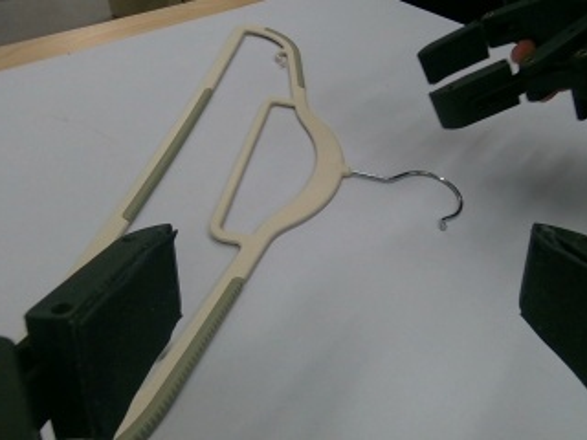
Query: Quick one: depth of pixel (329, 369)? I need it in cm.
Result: 17.7 cm.
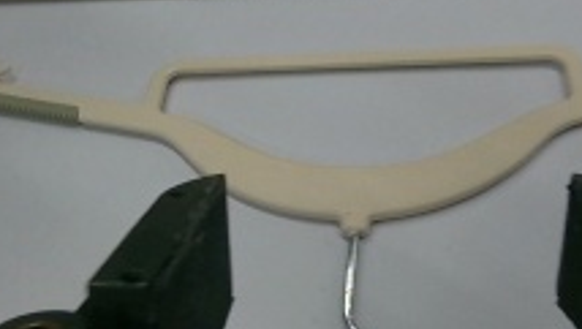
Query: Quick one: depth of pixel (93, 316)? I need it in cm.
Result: 6.9 cm.
